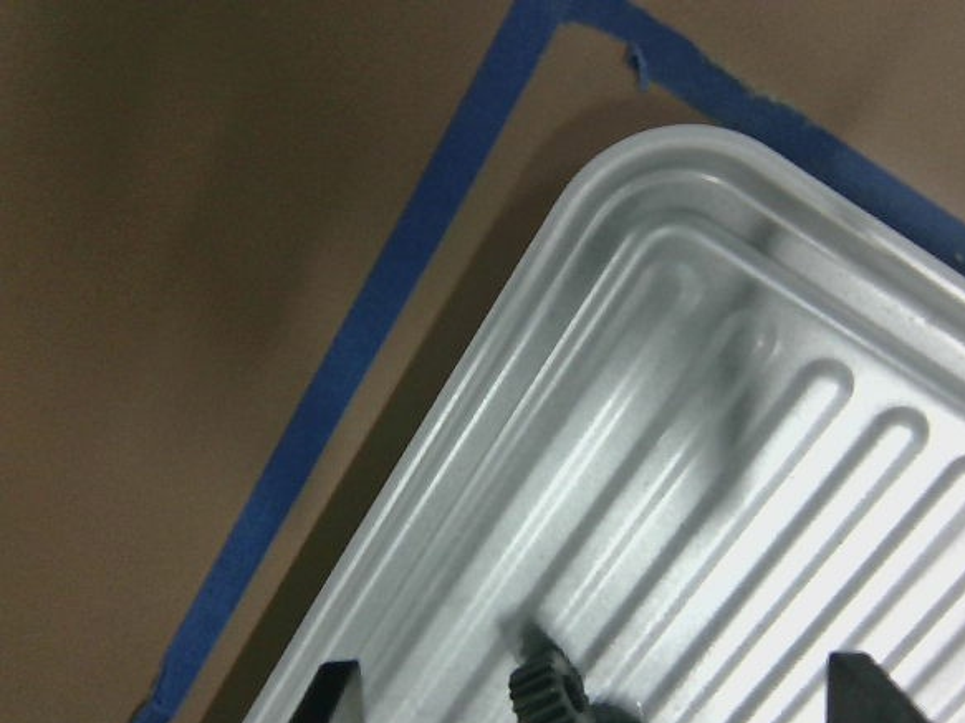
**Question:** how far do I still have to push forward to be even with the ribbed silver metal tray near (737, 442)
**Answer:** 0.017 metres.

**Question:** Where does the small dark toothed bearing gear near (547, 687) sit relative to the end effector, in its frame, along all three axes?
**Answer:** Left by 0.009 metres, down by 0.011 metres and forward by 0.017 metres.

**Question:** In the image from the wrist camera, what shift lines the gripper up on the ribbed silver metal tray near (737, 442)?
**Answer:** Right by 0.034 metres and up by 0.046 metres.

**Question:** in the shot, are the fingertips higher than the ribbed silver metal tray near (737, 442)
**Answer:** No.

